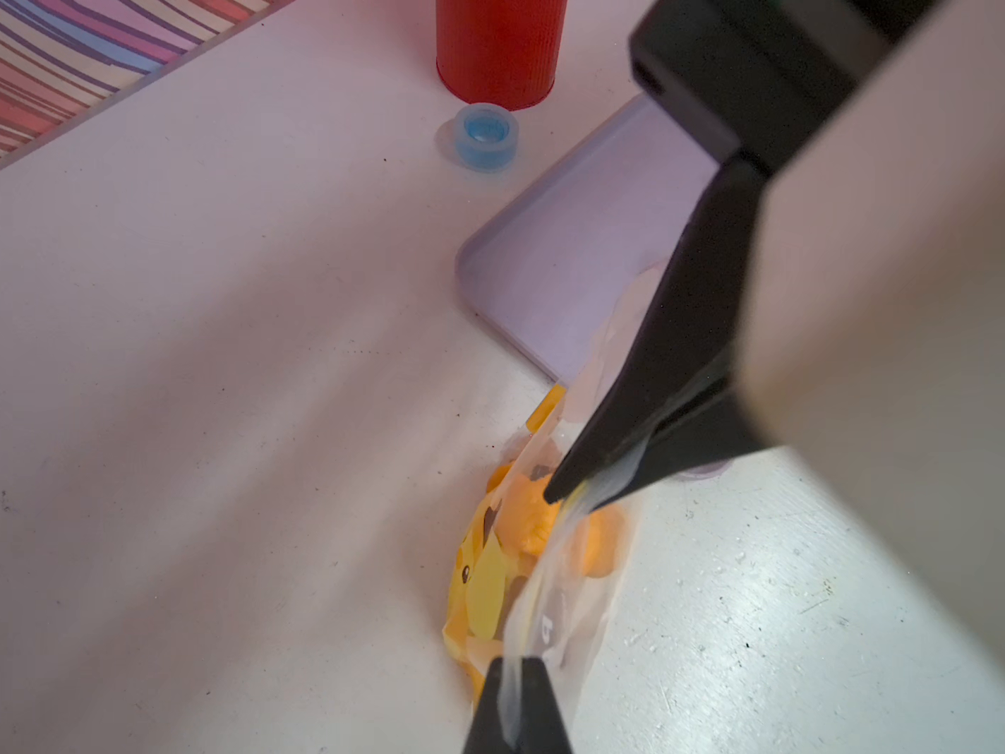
I need the actual distance from the red can at column 497, row 37 to the blue tape roll at column 483, row 125, not the on-screen one. Use mm. -> I'd say 59 mm.
is the blue tape roll at column 483, row 125 thinner than 80 mm across
Yes or no? -> yes
depth from camera for the red can at column 497, row 37
Use mm. -> I'd say 366 mm.
